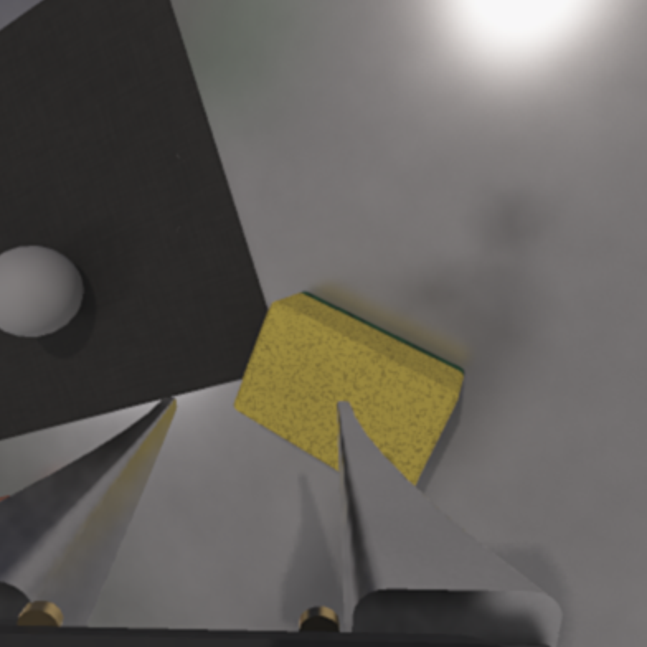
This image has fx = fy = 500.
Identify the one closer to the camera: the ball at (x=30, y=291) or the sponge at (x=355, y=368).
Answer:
sponge
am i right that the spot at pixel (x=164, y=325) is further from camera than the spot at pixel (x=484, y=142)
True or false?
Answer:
true
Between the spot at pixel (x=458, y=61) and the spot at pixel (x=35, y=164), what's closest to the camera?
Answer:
spot at pixel (x=458, y=61)
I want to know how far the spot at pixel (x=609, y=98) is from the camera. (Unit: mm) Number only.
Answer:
196
